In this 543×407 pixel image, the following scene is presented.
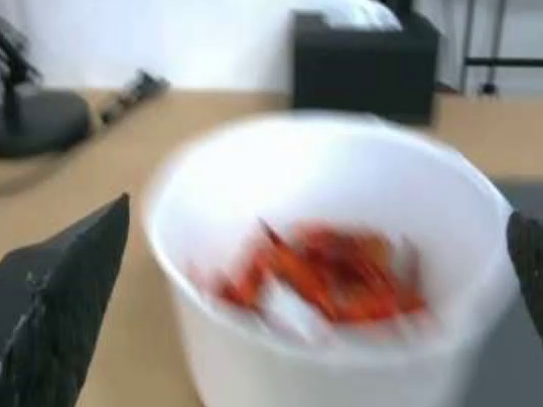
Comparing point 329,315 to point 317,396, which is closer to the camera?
point 317,396

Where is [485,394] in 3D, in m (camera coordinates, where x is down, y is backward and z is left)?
(0.099, -0.332, -0.147)

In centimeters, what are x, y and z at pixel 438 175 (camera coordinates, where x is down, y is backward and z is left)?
(-1.5, -36.4, -12.4)

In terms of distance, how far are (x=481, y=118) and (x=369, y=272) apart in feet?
1.357

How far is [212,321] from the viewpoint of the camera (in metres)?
0.240

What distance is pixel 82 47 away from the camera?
2.584ft

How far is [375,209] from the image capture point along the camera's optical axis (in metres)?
0.403

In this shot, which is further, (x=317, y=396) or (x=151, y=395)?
(x=151, y=395)

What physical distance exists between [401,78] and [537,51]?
2.673 m

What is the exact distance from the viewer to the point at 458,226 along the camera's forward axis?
34.2 centimetres

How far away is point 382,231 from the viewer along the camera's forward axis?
40.0cm

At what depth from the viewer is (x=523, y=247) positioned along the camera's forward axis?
11.7cm

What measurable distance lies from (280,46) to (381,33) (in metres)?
0.175

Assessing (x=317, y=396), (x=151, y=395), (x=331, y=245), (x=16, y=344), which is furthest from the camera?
(x=331, y=245)

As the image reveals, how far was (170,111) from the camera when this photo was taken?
2.378ft

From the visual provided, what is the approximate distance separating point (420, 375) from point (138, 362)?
21.0cm

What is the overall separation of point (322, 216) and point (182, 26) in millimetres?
446

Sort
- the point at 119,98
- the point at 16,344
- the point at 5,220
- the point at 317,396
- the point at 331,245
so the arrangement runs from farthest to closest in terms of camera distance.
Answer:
the point at 119,98, the point at 5,220, the point at 331,245, the point at 317,396, the point at 16,344

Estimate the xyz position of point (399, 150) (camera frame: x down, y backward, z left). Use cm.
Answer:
(-3.2, -39.0, -10.1)

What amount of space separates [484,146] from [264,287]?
0.393 m

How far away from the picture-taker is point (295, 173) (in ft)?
1.360

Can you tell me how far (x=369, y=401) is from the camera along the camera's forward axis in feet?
0.787

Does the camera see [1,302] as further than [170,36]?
No
